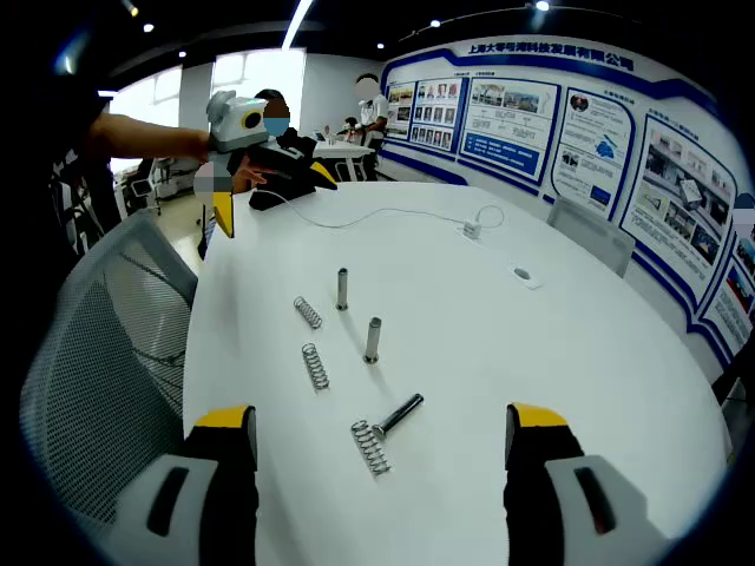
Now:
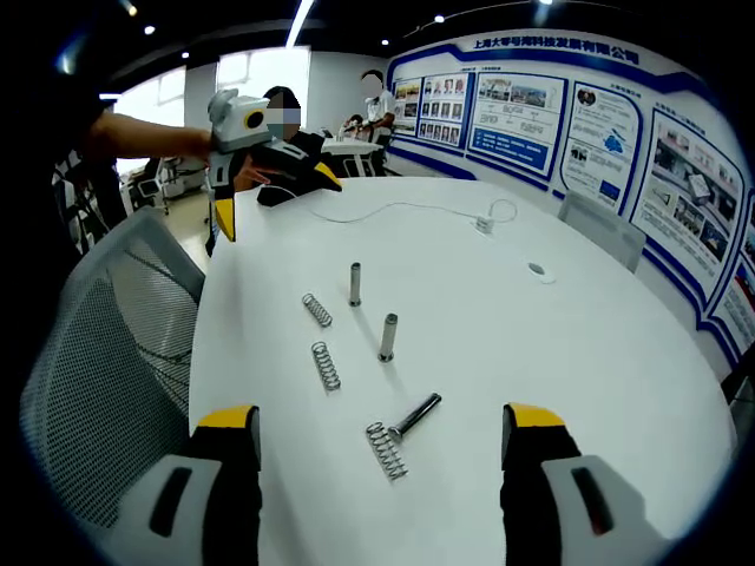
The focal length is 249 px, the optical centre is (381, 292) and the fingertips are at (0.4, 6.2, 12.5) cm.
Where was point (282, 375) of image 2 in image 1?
[274, 375]
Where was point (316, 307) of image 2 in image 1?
[307, 309]
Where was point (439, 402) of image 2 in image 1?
[421, 402]
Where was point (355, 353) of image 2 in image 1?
[343, 354]
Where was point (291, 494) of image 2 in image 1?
[286, 493]
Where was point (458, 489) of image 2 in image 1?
[440, 486]
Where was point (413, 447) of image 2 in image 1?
[396, 444]
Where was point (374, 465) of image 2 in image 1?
[359, 461]
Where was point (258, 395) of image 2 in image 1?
[253, 395]
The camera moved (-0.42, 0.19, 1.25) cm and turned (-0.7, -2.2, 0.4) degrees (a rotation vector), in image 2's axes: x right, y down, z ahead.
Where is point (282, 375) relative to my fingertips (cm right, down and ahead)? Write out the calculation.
In image 1: (274, 375)
Lens distortion: too large to triangulate
Depth ≈ 22.5 cm
Right of the camera ≈ -9.9 cm
Down from the camera ≈ 8.3 cm
From the fingertips = (right, down, depth) − fingertips = (-9.9, 8.3, 22.5) − (0.4, 6.2, 12.5) = (-10.3, 2.1, 10.0) cm
Would closing now pinch that exact spot? no
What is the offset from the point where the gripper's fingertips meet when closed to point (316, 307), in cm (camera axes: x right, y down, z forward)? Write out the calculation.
In image 1: (307, 309)
Lens distortion: small
Without the rotation = (307, 309) rotated by (0.7, 2.2, -0.4) degrees = (317, 306)
Disparity in x = 317 − 316 = 1 px, too small to triangulate
Depth ≈ 29.4 cm
Right of the camera ≈ -7.9 cm
Down from the camera ≈ 1.8 cm
From the fingertips = (right, down, depth) − fingertips = (-7.9, 1.8, 29.4) − (0.4, 6.2, 12.5) = (-8.3, -4.4, 16.9) cm
Would closing now pinch that exact spot? no
